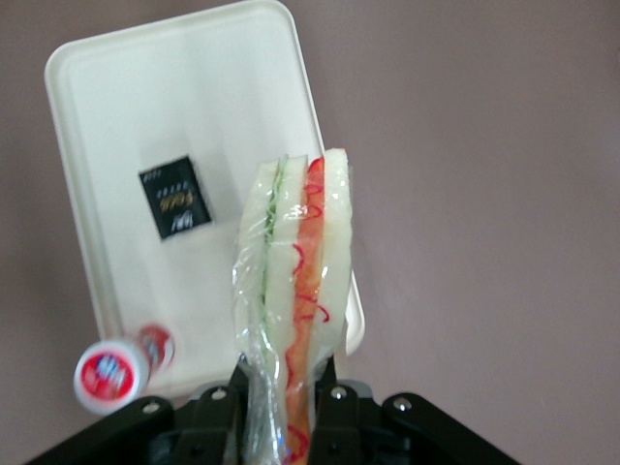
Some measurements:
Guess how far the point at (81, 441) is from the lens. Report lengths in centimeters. 8.9 cm
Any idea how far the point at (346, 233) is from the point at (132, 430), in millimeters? 95 mm
